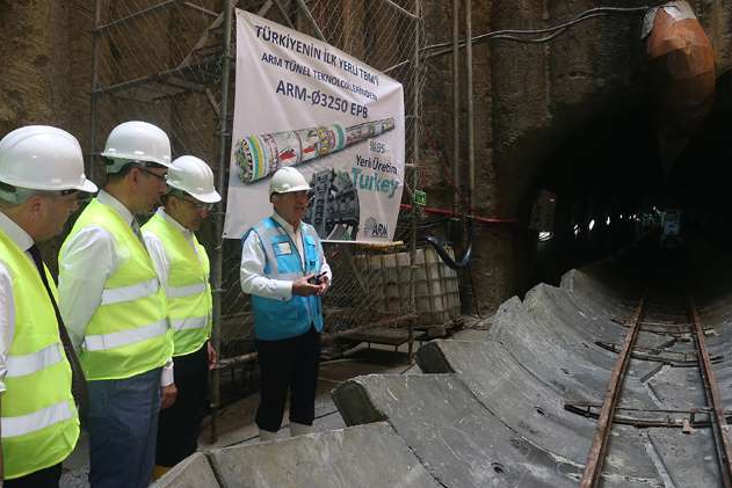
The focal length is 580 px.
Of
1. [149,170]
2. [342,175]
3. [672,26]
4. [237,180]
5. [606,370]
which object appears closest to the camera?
[149,170]

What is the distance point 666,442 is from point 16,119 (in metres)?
5.21

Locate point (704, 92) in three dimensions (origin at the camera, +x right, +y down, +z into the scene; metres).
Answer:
(5.15, -2.31, 8.86)

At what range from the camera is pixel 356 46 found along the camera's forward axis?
8.58 metres

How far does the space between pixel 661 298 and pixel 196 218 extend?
11.4 metres

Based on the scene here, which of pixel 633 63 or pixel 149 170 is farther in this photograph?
pixel 633 63

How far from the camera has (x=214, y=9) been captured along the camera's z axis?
5989mm

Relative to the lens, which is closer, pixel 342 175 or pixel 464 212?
pixel 342 175

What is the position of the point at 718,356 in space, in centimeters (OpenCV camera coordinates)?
(406, 130, 673)

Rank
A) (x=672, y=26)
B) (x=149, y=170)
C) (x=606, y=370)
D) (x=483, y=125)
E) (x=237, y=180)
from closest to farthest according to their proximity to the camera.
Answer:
1. (x=149, y=170)
2. (x=237, y=180)
3. (x=606, y=370)
4. (x=672, y=26)
5. (x=483, y=125)

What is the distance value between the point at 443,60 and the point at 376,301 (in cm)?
553

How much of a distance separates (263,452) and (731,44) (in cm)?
967

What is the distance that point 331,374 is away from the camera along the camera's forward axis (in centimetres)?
589

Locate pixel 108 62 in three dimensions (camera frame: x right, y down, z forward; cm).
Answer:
(-218, -154, 489)

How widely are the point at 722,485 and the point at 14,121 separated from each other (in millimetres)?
5141

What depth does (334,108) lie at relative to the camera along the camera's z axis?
5074mm

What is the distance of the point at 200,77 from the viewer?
465 centimetres

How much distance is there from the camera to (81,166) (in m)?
1.94

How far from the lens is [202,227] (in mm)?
5407

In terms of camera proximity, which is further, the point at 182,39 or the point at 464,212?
the point at 464,212

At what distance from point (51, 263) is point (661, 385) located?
18.3 feet

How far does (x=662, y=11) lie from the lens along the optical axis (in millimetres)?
8782

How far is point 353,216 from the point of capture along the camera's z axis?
5435 millimetres
